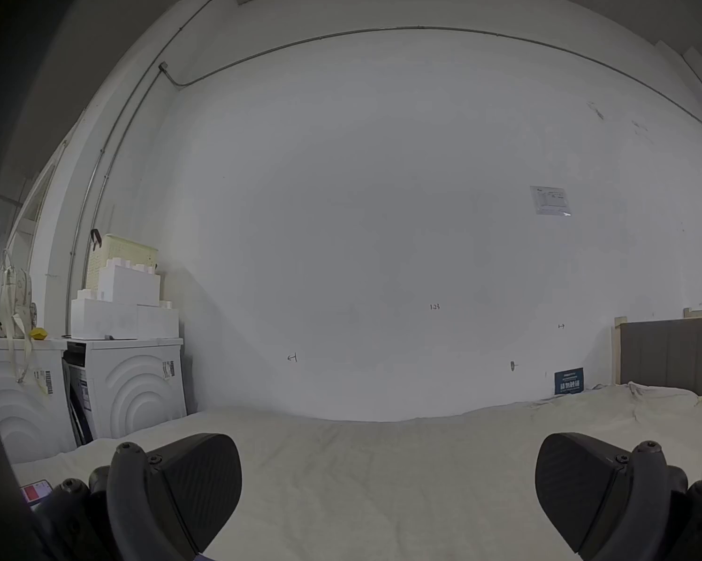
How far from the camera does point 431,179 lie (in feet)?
3.88

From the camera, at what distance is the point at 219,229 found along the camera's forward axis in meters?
1.37

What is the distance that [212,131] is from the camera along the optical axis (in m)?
1.56

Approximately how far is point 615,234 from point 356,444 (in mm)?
1632

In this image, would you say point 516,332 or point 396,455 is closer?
point 396,455

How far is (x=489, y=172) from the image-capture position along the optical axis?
1.13 meters

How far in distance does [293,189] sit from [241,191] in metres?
0.33

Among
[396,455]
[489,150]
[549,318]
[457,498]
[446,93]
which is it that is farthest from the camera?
[446,93]

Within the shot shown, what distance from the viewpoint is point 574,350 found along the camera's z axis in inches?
35.41

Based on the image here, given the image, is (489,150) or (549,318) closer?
(549,318)

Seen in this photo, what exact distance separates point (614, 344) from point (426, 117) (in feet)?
5.06

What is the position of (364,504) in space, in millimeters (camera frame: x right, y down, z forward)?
(11, 444, 402)

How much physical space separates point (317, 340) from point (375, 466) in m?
0.64

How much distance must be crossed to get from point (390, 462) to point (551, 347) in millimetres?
890

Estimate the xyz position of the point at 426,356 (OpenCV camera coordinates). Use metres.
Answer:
(0.311, 0.315, 1.040)

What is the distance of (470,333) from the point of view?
1022 millimetres

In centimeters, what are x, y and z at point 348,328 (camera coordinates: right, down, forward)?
(-1.1, 20.6, 112.8)

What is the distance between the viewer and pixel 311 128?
137.4 cm

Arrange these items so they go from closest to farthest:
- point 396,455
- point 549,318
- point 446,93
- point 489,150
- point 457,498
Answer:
1. point 457,498
2. point 396,455
3. point 549,318
4. point 489,150
5. point 446,93

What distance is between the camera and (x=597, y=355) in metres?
0.86

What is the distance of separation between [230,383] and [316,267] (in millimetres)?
729

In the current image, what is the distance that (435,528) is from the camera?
302mm

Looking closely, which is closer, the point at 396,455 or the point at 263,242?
the point at 396,455
